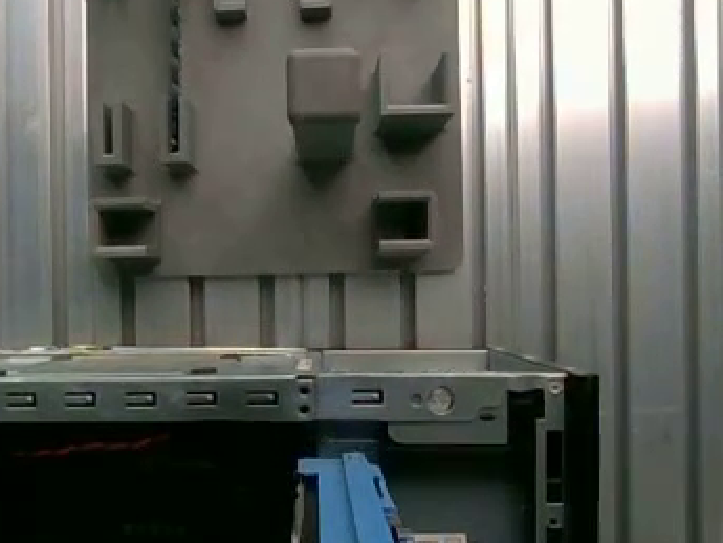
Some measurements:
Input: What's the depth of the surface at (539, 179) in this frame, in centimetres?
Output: 47.5 centimetres
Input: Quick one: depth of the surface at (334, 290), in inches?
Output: 18.4 inches
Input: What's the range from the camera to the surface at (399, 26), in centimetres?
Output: 46.7 centimetres
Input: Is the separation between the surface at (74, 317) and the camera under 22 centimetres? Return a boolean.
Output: False
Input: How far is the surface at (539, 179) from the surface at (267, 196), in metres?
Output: 0.153 metres
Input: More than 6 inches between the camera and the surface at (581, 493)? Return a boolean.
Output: True
